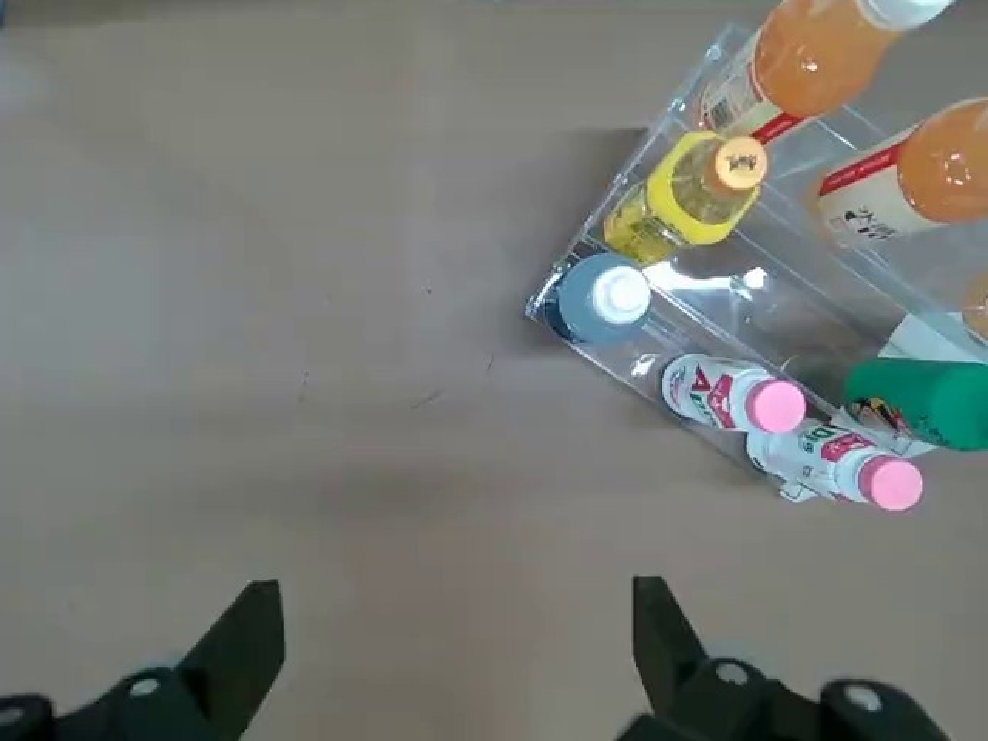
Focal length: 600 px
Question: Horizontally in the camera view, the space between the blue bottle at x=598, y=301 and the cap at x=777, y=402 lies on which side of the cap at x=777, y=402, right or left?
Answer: Left.

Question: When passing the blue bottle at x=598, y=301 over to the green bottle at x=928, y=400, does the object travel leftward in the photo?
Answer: No.

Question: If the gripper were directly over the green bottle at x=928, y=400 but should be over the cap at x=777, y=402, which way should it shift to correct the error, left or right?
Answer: Left.

